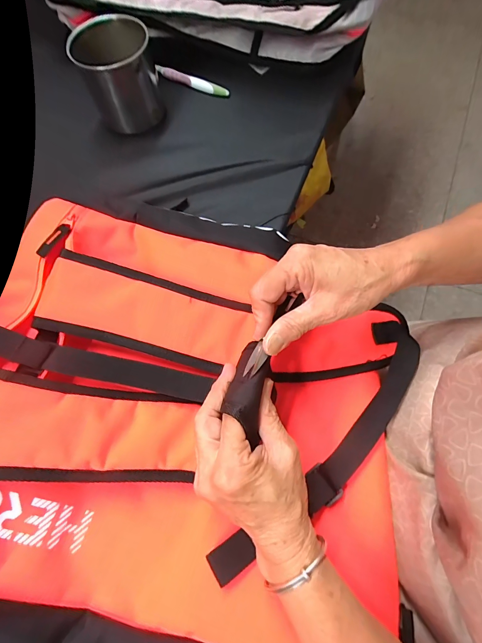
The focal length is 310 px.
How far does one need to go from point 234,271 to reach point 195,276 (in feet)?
0.141

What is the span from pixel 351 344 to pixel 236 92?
419 millimetres

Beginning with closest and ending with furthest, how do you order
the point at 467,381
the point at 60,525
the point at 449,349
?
the point at 467,381 → the point at 60,525 → the point at 449,349

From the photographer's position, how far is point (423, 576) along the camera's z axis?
252 millimetres

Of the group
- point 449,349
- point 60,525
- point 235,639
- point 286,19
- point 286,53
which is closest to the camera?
point 235,639

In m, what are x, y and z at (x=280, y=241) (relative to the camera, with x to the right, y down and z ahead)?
(0.049, -0.098, 0.375)

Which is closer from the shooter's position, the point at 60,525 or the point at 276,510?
the point at 276,510

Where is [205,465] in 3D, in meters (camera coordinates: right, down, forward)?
(-0.026, 0.105, 0.223)

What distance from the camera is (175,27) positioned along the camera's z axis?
46.2cm

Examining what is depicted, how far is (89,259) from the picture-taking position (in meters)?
0.311

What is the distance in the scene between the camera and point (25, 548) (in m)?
0.253

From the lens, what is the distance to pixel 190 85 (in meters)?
0.478

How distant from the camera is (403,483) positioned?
277 mm

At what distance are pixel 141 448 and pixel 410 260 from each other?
10.84 inches

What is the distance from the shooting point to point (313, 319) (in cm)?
23.5

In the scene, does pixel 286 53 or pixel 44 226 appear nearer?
pixel 44 226

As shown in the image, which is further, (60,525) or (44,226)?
(44,226)

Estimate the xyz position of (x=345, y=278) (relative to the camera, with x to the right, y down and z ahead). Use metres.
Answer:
(0.077, -0.032, 0.226)

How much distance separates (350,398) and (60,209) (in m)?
0.376

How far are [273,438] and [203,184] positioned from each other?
0.332 m

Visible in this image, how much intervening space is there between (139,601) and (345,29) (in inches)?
26.54

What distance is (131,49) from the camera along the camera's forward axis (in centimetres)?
41.8

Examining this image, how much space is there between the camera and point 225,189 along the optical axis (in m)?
0.405
